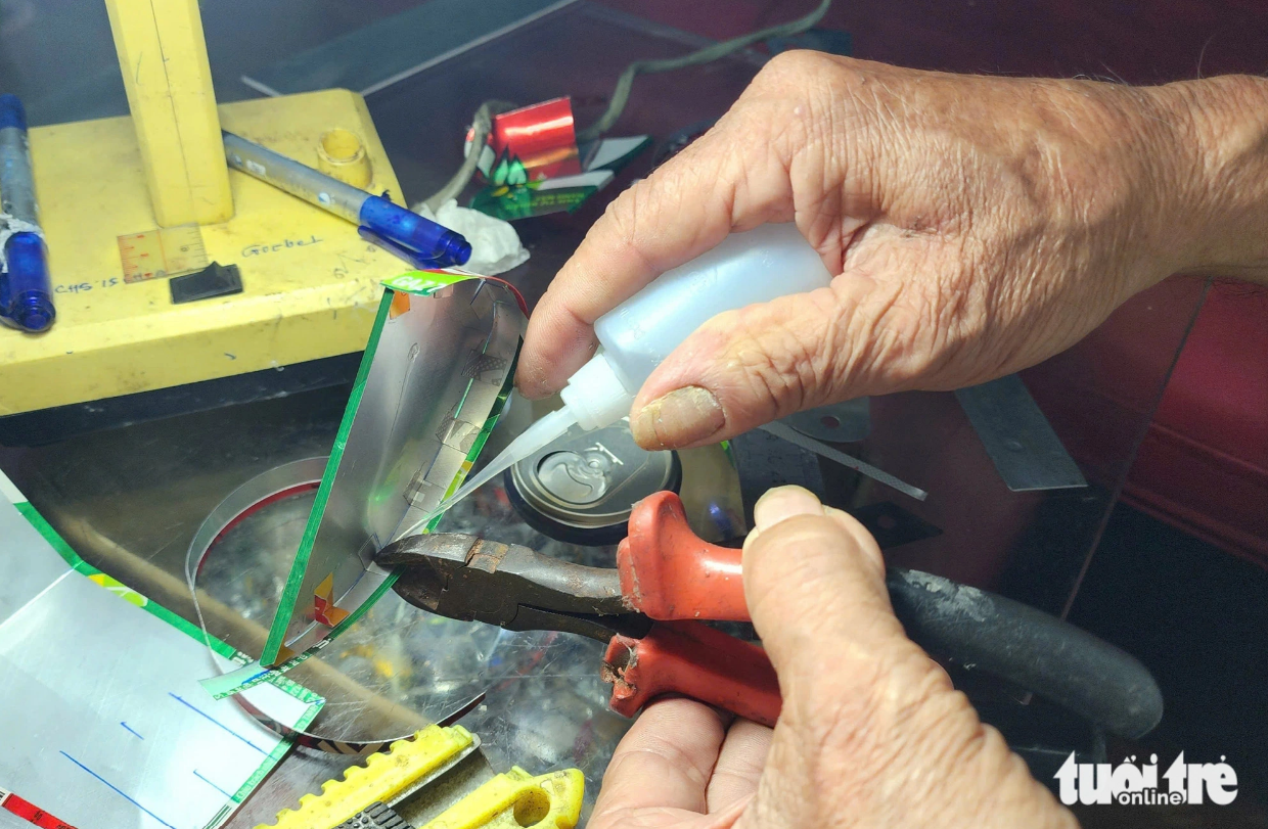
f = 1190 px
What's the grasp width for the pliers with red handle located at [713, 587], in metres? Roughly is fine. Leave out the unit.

0.04

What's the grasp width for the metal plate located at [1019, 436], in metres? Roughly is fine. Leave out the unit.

0.03

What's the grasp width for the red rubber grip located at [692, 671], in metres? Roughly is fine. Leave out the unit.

0.02

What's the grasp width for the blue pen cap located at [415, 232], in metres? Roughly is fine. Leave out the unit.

0.01

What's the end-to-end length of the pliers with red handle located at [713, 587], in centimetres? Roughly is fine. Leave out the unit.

22

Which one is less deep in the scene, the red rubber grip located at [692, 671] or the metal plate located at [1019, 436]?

red rubber grip

